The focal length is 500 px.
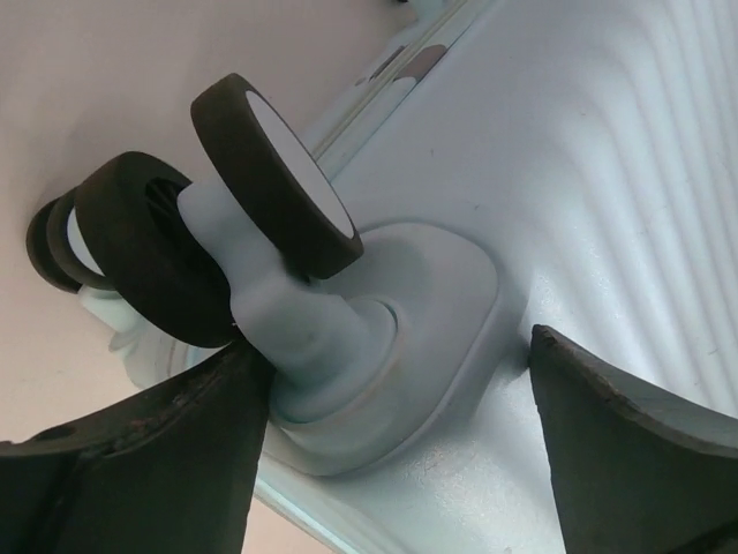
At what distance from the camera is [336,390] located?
12.1 cm

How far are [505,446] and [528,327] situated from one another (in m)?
0.036

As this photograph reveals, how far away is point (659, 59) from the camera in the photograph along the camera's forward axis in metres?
0.210

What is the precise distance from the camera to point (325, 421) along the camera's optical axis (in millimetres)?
121

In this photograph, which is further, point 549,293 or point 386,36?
point 386,36

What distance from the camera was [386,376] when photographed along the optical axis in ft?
0.400

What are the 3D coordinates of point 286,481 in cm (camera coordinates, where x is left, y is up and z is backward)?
(2.2, -5.6, -13.8)

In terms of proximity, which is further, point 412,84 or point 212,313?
point 412,84

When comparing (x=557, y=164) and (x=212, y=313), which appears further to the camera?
(x=557, y=164)

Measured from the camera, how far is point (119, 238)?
0.345 ft

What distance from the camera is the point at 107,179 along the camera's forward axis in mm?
109

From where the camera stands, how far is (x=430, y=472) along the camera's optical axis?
128mm

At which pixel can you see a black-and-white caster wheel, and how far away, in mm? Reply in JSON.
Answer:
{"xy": [277, 173], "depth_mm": 101}

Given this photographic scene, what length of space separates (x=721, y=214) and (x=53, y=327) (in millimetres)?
372

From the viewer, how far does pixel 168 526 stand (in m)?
0.084

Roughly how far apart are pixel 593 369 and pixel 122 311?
265 mm

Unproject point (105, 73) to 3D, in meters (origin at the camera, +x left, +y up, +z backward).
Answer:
(0.147, 0.114, -0.288)

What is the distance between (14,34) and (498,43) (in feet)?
0.791
